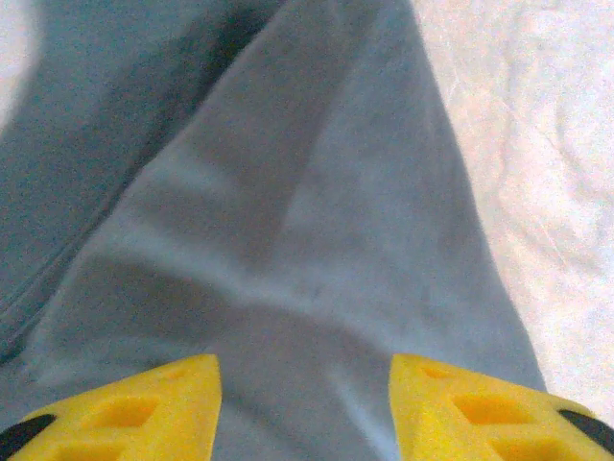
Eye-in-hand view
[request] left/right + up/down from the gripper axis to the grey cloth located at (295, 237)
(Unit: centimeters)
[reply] 0.3 cm left, then 2.4 cm up
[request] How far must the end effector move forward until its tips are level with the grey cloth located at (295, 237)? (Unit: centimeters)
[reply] around 2.8 cm
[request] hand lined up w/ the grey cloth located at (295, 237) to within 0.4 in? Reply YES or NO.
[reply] NO
